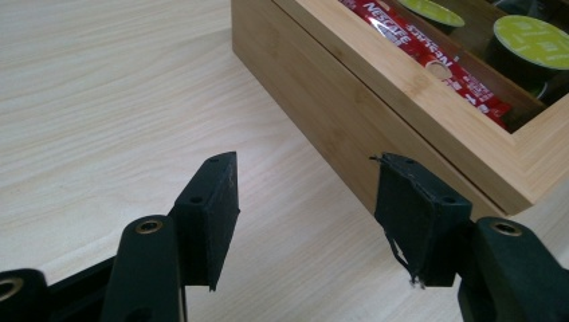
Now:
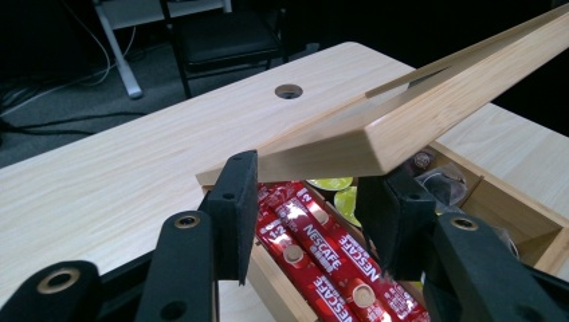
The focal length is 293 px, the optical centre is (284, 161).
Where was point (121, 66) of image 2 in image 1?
out of view
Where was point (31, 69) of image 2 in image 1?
out of view
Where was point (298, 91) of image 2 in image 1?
out of view
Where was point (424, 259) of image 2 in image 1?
on the gripper
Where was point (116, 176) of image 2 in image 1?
out of view
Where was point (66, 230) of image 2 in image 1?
[47, 28]
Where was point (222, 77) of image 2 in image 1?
out of view
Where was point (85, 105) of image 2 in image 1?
out of view
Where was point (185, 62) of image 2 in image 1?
out of view
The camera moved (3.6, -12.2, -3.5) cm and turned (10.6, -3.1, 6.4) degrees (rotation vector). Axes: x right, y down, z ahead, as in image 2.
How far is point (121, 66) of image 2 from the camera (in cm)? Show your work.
Match in image 1: out of view, so can't triangulate
Depth ~ 183.8 cm
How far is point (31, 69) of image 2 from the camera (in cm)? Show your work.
Match in image 1: out of view, so can't triangulate
Depth ~ 156.7 cm
